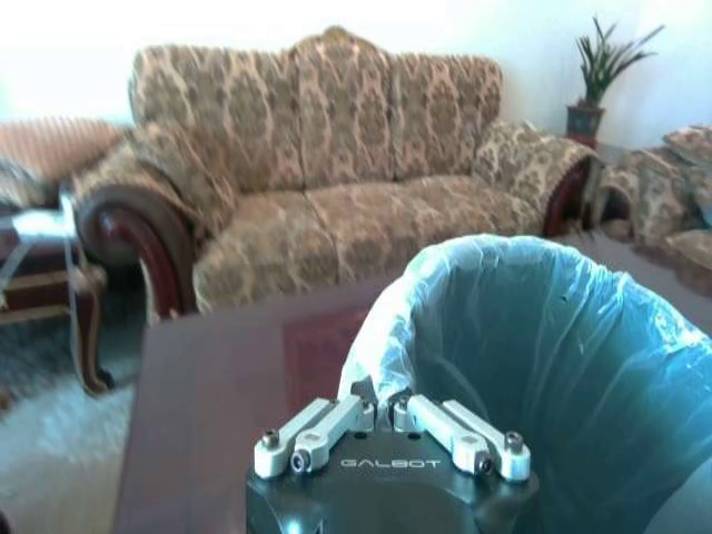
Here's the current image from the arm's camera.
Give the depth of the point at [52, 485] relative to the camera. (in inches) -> Approx. 45.6 inches.
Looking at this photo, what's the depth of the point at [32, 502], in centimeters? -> Approx. 111.6 centimeters.
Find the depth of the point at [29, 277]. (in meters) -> Approx. 1.204 meters.
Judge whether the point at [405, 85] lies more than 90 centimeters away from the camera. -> Yes.
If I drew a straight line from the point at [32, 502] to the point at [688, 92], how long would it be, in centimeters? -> Approx. 443.6 centimeters.
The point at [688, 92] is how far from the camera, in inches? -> Approx. 115.7 inches.
